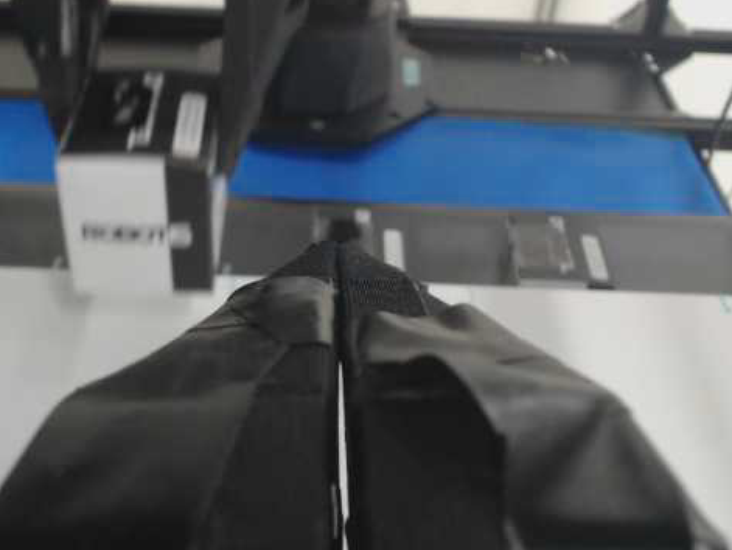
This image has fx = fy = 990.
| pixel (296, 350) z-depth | 73 mm. |
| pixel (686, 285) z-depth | 500 mm. |
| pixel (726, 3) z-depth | 1267 mm. |
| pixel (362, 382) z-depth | 67 mm. |
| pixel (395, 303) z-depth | 89 mm. |
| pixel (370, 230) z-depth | 521 mm. |
